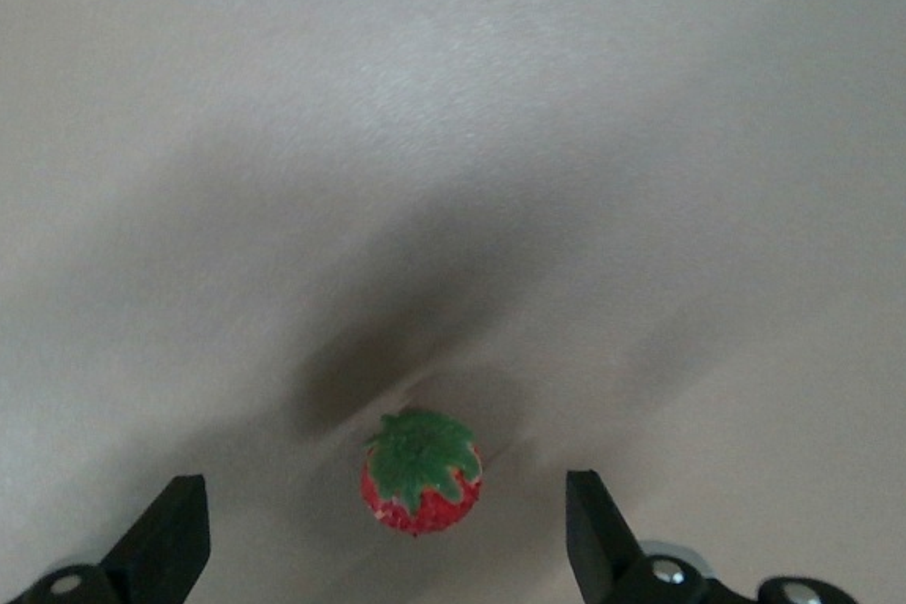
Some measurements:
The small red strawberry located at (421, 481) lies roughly 10 millimetres from the fingertips.
